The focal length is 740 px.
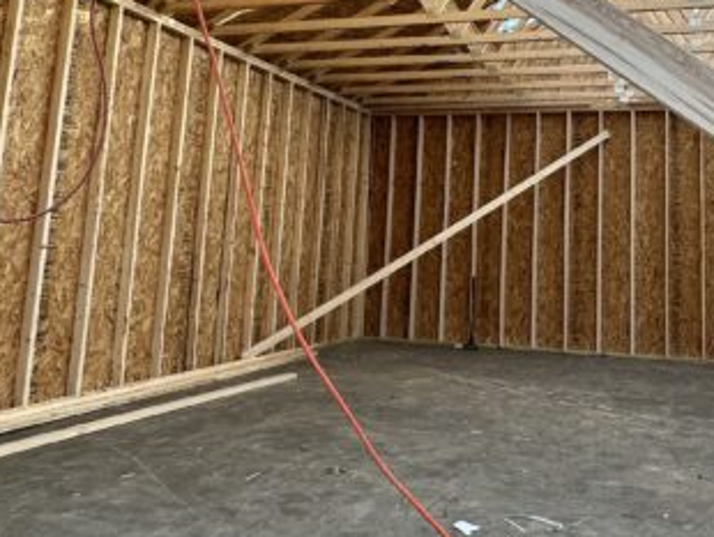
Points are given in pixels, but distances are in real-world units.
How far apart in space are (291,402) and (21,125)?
305cm

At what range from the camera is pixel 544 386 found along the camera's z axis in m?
7.45

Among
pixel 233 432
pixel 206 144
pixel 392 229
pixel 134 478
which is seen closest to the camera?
pixel 134 478

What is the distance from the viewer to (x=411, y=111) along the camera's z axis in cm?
1108

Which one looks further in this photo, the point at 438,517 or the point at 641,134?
the point at 641,134

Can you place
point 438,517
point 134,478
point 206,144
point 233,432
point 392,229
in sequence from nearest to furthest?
1. point 438,517
2. point 134,478
3. point 233,432
4. point 206,144
5. point 392,229

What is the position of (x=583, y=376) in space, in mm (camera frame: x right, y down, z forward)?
(2520, 1150, 8005)

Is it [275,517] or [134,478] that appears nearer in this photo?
[275,517]

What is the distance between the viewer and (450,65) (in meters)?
8.80

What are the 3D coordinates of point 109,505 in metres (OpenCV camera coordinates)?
(-1.14, 1.10, 4.17)

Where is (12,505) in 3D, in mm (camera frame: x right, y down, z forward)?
(-1590, 1089, 4243)

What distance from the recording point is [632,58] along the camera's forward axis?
4.90 ft

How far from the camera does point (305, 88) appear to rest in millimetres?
9852

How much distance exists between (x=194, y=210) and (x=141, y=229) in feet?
2.46

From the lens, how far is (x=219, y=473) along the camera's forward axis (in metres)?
4.67

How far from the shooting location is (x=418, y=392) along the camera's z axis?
7.06 metres

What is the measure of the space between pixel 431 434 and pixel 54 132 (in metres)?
3.81

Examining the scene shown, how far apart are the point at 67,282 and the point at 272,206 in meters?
3.02

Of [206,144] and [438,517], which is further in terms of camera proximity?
[206,144]

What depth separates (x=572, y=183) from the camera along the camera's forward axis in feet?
32.9

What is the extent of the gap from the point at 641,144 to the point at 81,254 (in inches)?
272

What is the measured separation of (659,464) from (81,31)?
18.5 feet

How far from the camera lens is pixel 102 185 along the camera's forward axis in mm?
6954
